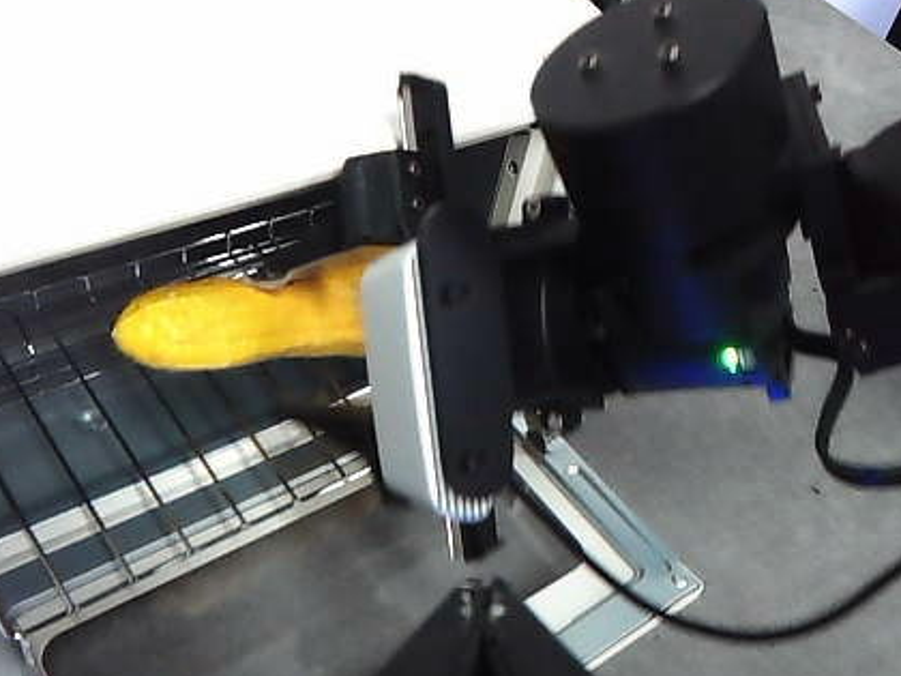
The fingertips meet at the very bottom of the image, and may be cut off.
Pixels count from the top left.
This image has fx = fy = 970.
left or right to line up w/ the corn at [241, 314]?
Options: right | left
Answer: left
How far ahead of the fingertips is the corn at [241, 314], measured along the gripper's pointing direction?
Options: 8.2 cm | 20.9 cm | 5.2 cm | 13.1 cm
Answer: 20.9 cm
